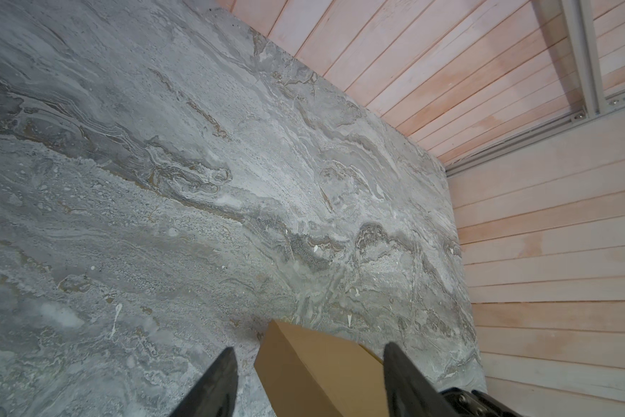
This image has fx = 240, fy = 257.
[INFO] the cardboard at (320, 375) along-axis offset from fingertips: 6.8cm
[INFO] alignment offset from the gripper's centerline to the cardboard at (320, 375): Right 1.1cm; down 11.6cm
